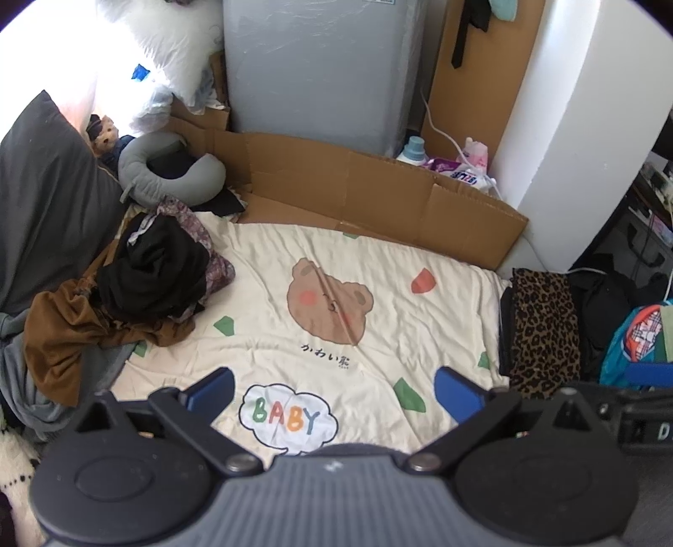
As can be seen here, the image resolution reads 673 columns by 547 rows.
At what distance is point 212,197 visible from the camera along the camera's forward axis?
779mm

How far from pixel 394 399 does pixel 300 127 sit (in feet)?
2.20

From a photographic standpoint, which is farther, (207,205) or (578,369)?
(207,205)

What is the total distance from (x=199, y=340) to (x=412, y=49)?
2.636 feet

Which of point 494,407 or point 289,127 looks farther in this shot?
point 289,127

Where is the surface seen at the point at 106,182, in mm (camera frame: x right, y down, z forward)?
(-587, -297, 599)

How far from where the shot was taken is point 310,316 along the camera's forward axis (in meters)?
0.66

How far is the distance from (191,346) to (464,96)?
0.96 m

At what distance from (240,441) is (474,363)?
497 millimetres

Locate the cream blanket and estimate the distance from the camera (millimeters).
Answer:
[337, 253], 758 millimeters

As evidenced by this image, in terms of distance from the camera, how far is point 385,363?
60.3 centimetres

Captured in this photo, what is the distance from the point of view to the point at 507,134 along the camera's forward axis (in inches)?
27.72

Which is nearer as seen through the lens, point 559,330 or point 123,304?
point 123,304

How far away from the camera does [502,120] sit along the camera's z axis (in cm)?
70.8

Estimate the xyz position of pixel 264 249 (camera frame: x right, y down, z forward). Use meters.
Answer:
(-0.172, -0.119, 0.749)

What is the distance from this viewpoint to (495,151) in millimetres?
800

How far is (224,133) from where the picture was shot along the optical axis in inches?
28.77

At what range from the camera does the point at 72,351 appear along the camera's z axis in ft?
1.46
